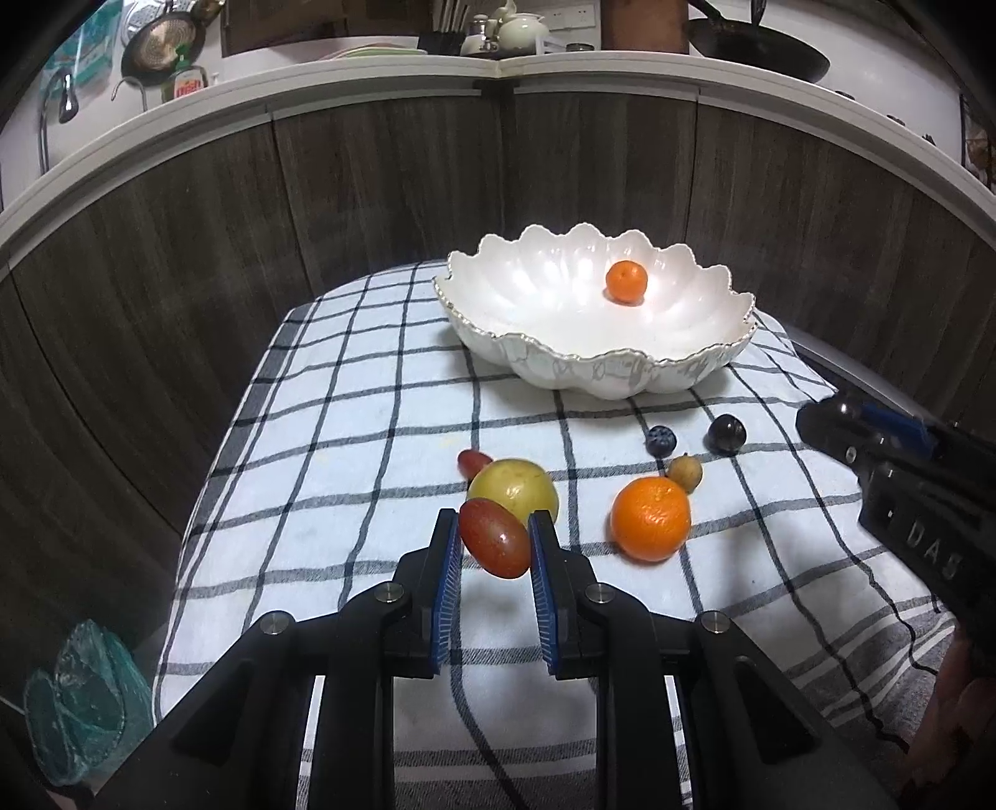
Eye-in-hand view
Does the small orange seen at [627, 282] fall short of being as close to the camera as the dark fruit seen at [726, 433]?
a) no b) yes
=> b) yes
To help a person at the camera spot the blueberry, should I tell them it's right or left of the red grape seen at [495, 547]?
a) left b) right
=> b) right
For someone opposite the camera, to bring the tan fruit seen at [685, 472] closer to the apple, should I say move it to your left or right?
a) left b) right
=> b) right
In this photo, which way should my eyes move to go from the apple to the dark fruit seen at [726, 433], left or right?
a) right b) left
=> a) right
For a grab at the centre of this view, which way would the grab be too far relative to the dark fruit seen at [726, 433], right or left?
a) right b) left
=> b) left
If a photographer sorted just the blueberry and the small orange seen at [627, 282] into near and far layers, would the blueberry go in the background or the foreground?
a) the background b) the foreground
=> b) the foreground
